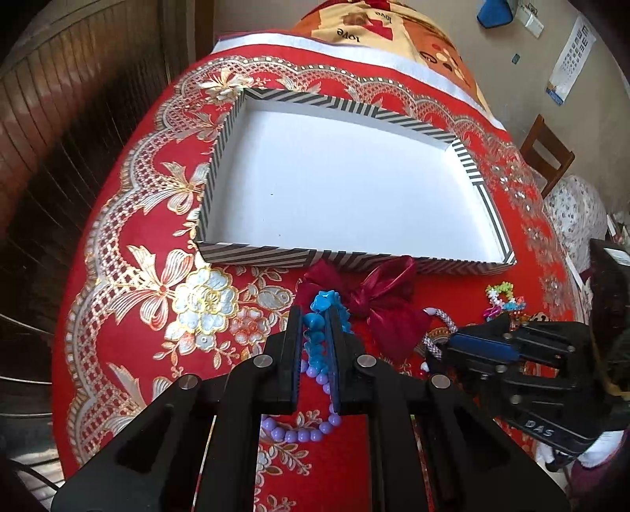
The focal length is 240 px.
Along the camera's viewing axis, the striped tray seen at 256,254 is 16.2 cm out.
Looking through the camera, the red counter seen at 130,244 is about 17.2 cm away.
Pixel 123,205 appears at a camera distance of 18.5 cm.
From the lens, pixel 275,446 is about 13.5 cm away.
